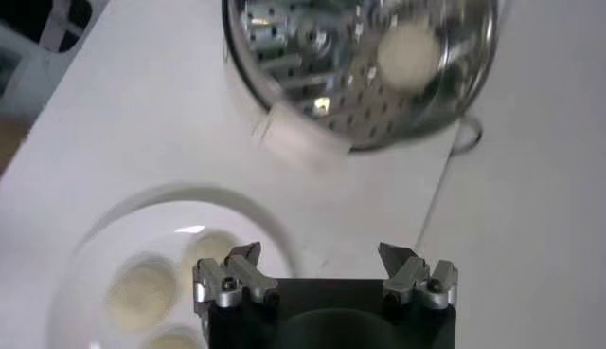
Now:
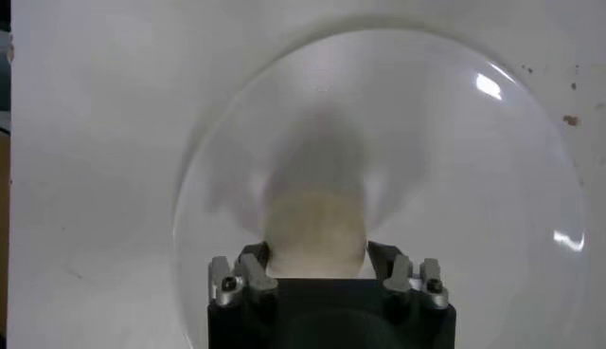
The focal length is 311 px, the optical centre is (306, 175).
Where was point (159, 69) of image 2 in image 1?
[115, 176]
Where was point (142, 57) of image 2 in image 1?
[108, 167]
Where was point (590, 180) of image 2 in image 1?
hidden
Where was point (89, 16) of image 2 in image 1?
[86, 138]
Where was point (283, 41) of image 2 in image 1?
[191, 180]
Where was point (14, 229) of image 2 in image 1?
out of view
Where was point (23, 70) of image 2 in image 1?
[35, 156]
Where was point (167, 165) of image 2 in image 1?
[99, 229]
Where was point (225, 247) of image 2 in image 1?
[116, 285]
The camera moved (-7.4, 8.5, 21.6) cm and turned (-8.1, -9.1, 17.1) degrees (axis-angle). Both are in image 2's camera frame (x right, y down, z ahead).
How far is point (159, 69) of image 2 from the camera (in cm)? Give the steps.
Same point in image 1: (115, 176)
Lens distortion: small
Corrected for the turn = (115, 176) rotated by (8.1, 9.1, -17.1) degrees = (179, 179)
Shift in y = 179 − 69 = 110 px
Pixels from centre = 179 − 175 = 4 px
Depth = (focal length × move down − pixels from centre × move ahead) ÷ shift = (311 × 8.5 − 4 × 21.6) ÷ 110 = (2643.5 − 86.4) ÷ 110 = 2557.1 ÷ 110 = 23.2 cm
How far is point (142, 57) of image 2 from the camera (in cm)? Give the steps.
Same point in image 1: (108, 167)
Lens distortion: small
Corrected for the turn = (108, 167) rotated by (8.1, 9.1, -17.1) degrees = (170, 173)
Shift in y = 173 − 57 = 116 px
Pixels from centre = 173 − 175 = -2 px
Depth = (focal length × move down − pixels from centre × move ahead) ÷ shift = (311 × 8.5 − (-2) × 21.6) ÷ 116 = (2643.5 − (-43.2)) ÷ 116 = 2686.7 ÷ 116 = 23.2 cm
